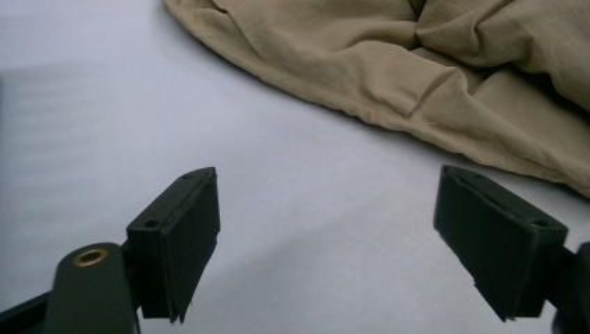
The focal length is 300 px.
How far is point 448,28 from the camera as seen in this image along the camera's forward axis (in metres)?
0.211

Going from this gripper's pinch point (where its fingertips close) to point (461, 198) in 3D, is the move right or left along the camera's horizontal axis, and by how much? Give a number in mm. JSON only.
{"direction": "right", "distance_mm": 37}

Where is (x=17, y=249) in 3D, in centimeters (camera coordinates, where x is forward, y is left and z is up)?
(12.8, 11.8, -3.5)

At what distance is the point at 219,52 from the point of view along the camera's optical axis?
215 millimetres

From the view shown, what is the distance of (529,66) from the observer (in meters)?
0.197

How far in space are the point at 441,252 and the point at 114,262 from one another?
0.140m

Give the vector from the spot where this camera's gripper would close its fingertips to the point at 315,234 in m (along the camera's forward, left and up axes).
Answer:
(0.033, 0.000, -0.025)

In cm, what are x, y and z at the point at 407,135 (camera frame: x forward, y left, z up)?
(19.6, -7.2, 2.0)

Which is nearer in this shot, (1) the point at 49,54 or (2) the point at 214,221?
(2) the point at 214,221

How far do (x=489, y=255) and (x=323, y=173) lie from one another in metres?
0.102

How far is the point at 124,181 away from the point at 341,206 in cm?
11.2

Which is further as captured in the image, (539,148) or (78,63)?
(78,63)

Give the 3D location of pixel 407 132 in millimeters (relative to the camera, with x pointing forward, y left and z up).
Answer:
(198, -73, 22)

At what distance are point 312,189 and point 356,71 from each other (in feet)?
0.281

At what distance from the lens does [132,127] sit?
176 mm

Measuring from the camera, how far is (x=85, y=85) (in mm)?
193

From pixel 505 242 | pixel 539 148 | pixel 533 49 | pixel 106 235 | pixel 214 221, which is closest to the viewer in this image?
pixel 505 242

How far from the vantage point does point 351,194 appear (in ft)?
0.536

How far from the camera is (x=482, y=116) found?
17.1 centimetres

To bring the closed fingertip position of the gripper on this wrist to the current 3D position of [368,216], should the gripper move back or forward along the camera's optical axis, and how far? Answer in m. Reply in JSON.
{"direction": "forward", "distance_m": 0.042}

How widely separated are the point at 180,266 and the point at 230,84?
0.162m

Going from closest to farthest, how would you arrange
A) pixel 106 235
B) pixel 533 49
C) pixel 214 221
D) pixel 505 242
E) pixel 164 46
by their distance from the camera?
1. pixel 505 242
2. pixel 214 221
3. pixel 106 235
4. pixel 533 49
5. pixel 164 46

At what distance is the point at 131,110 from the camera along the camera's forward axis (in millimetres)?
184

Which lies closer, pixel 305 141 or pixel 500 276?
pixel 500 276

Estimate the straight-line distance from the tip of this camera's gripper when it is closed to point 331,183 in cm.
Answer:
5.4

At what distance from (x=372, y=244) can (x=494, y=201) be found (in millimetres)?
78

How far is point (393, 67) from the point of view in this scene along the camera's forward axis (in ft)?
0.647
